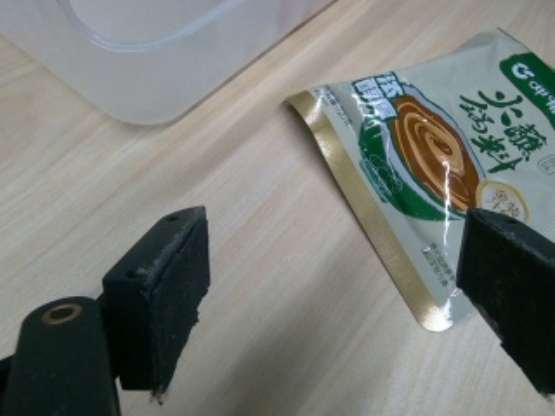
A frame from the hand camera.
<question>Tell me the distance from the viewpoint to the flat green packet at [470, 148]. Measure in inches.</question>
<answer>The depth is 7 inches.</answer>
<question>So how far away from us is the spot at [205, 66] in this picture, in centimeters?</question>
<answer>About 15 centimeters from the camera.</answer>
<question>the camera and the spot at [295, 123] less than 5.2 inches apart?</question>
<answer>no</answer>
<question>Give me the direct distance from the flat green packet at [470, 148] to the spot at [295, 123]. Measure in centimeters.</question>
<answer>About 8 centimeters.</answer>
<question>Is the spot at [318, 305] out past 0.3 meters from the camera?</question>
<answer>no</answer>
